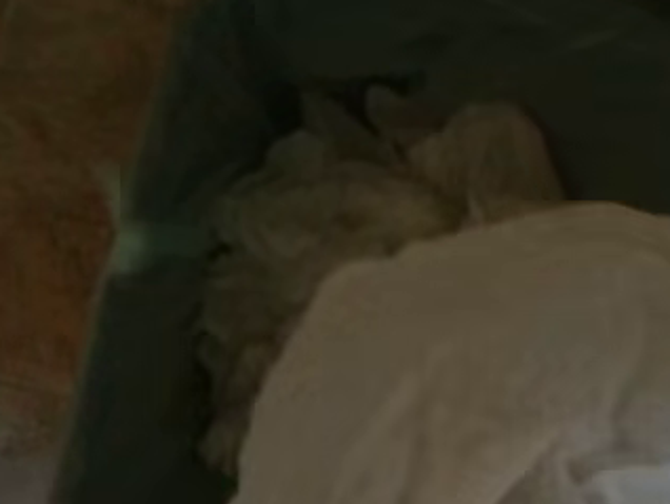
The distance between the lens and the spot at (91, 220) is 95.4 centimetres.
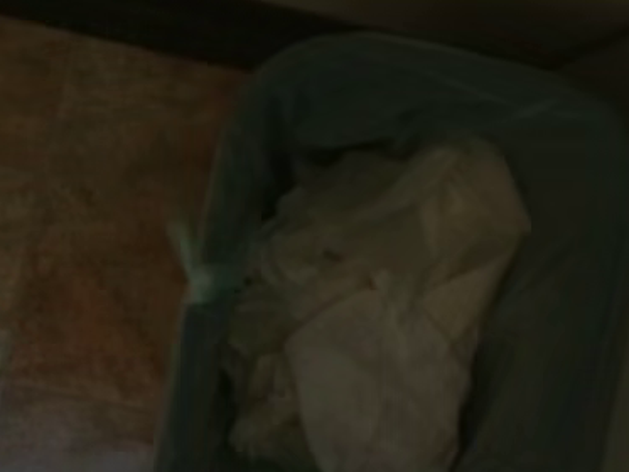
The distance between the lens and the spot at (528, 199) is 76.4 centimetres.
